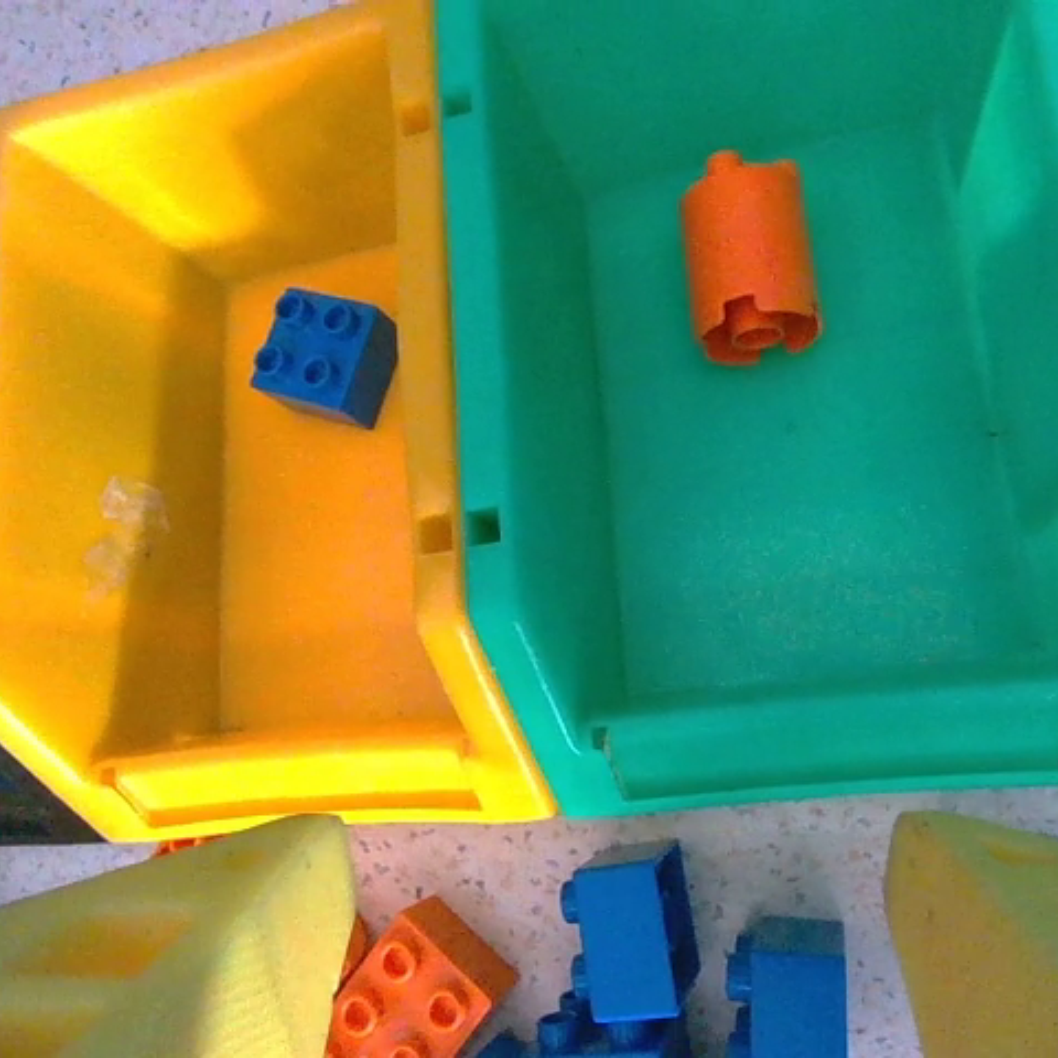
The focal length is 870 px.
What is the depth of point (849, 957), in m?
0.200
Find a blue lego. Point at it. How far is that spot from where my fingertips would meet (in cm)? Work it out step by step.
Where the fingertips would meet: pixel (617, 858), depth ≈ 9.3 cm
Blue lego: pixel (325, 362), depth ≈ 23.5 cm
Ahead = object depth - fingertip depth = 23.5 - 9.3 = 14.2 cm
Right of the fingertips ≈ -7.8 cm
Down from the fingertips ≈ -8.2 cm
Straight-line distance = √(ahead² + right² + down²) = √(14.2² + (-7.8)² + (-8.2)²) = 18.2 cm
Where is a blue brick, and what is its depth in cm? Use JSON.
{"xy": [629, 898], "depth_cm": 18.5}
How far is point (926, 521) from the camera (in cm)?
20.9
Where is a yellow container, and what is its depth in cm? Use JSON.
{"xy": [276, 660], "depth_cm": 24.7}
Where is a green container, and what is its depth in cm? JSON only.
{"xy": [902, 556], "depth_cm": 20.9}
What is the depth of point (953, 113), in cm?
20.9
